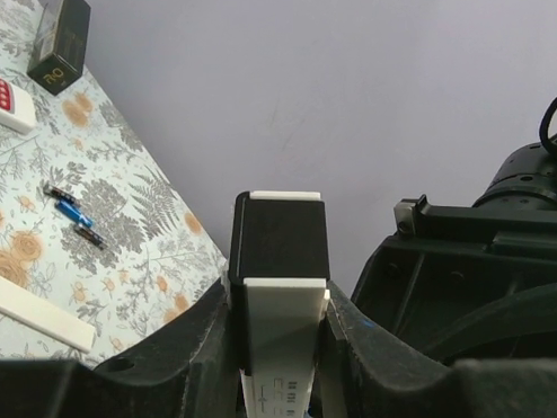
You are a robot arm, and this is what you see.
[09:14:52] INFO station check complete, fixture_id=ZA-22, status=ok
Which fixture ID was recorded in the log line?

The recorded fixture ID was ZA-22.

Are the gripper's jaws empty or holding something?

holding something

Estimate the real-world distance between the black box near [59, 55] and pixel [288, 72].

about 32.7 cm

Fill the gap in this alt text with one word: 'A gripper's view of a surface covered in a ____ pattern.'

floral

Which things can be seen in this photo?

There is a dark box, some small cylinders, a white and red item, a long white strip and a black gripper with a white object on a flower-patterned surface.

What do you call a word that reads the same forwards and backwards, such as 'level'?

A word like that is called a palindrome.

Can you estimate how far pixel [553, 28] is from the point near [6, 294]?

about 77.3 cm

